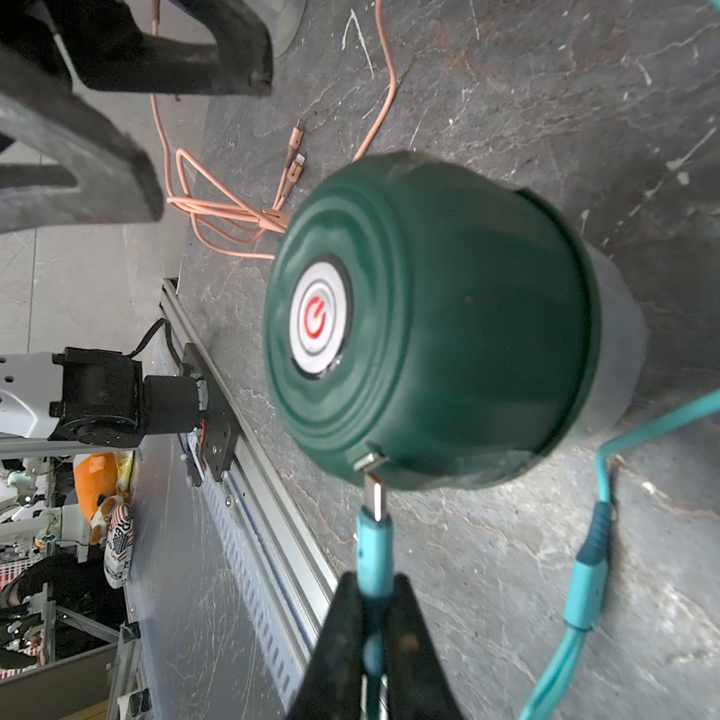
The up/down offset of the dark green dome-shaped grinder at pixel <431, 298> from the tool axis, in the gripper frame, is 2.5 inches up.
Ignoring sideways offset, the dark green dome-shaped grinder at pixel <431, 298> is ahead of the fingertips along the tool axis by 0.5 inches.
